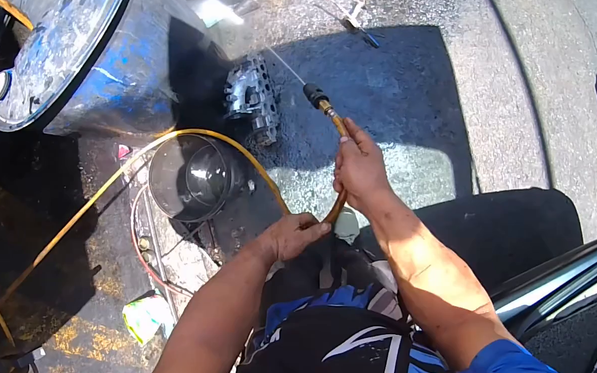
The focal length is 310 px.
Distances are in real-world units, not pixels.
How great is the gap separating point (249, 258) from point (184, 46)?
696mm

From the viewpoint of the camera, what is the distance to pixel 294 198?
1343 millimetres

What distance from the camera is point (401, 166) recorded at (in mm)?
1303

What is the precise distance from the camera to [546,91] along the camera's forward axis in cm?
123.8

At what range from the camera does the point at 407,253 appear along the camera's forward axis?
1.258 feet

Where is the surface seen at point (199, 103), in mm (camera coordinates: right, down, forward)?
(-361, -318, 1079)

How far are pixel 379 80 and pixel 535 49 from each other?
3.433 feet

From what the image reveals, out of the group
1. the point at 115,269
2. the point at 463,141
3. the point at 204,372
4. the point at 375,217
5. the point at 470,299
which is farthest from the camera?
the point at 463,141

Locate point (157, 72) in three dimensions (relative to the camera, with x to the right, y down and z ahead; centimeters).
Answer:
(-33.8, -29.3, 67.0)

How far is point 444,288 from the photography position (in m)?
0.342

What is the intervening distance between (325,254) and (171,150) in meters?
0.740

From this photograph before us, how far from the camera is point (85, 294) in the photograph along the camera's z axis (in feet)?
3.086

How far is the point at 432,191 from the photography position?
4.255 feet

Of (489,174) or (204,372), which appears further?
(489,174)

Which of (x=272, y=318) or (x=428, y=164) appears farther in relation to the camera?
(x=428, y=164)

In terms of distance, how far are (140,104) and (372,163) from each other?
608mm

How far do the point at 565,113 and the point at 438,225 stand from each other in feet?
3.540

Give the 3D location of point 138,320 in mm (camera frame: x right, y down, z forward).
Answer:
(-741, 598, 1190)

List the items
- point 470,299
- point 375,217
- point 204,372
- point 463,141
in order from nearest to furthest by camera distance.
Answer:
point 204,372
point 470,299
point 375,217
point 463,141

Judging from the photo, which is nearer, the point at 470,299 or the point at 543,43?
the point at 470,299

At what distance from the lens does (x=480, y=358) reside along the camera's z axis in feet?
0.766

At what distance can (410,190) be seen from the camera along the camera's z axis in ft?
4.261

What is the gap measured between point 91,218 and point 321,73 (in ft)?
3.901
